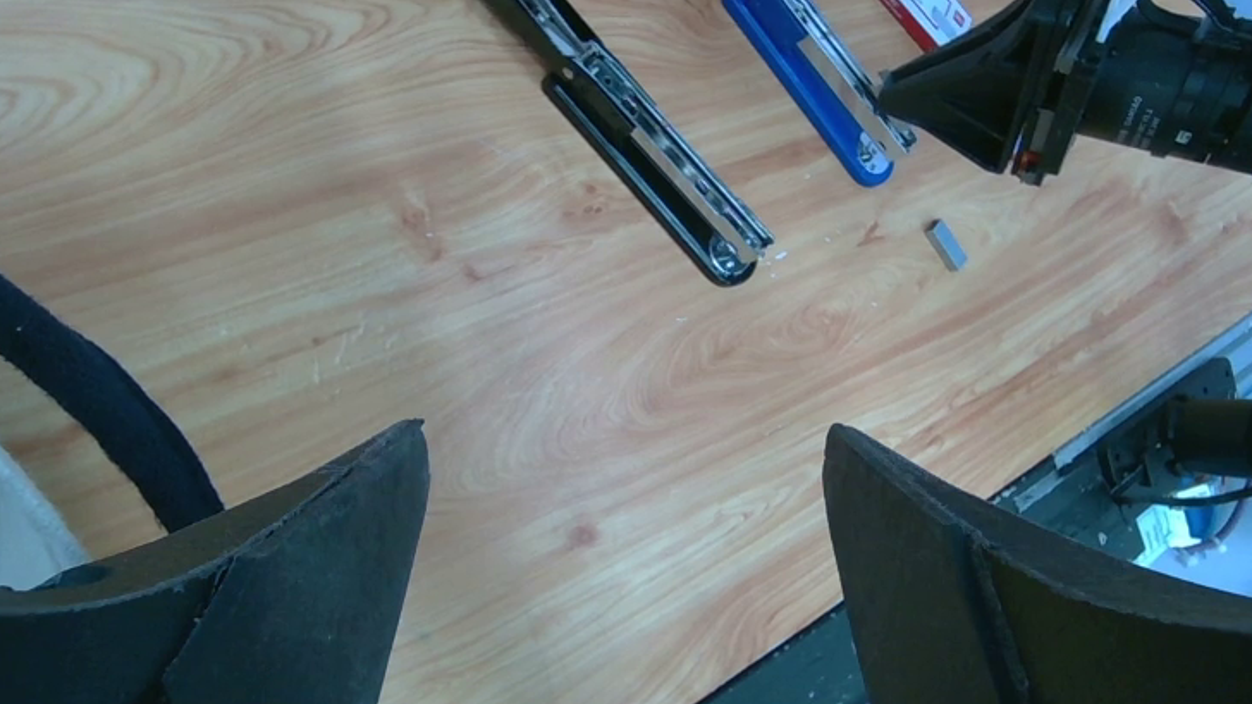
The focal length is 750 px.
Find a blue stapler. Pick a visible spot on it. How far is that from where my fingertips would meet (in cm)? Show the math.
Where the fingertips would meet: at (624, 439), depth ≈ 14.9 cm
Blue stapler: at (776, 16), depth ≈ 42.0 cm
Forward = object depth - fingertip depth = 42.0 - 14.9 = 27.1 cm
Right of the fingertips ≈ 8.4 cm
Down from the fingertips ≈ -20.8 cm
Straight-line distance = sqrt(forward^2 + right^2 + down^2) = sqrt(27.1^2 + 8.4^2 + (-20.8)^2) = 35.2 cm
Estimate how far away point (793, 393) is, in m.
0.442
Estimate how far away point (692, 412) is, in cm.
41.0
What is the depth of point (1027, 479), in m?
0.539
